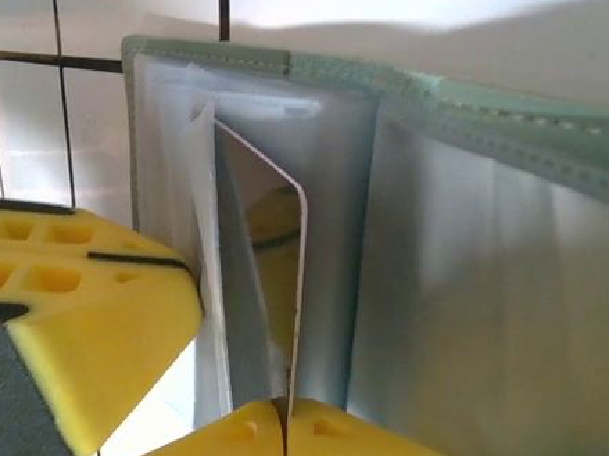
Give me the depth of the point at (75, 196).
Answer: 20.5 cm.
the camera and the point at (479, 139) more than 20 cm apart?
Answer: Nope.
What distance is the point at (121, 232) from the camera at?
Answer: 12.8 cm.
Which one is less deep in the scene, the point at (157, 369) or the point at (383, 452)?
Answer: The point at (383, 452).
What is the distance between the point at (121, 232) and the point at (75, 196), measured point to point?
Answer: 8.9 cm.
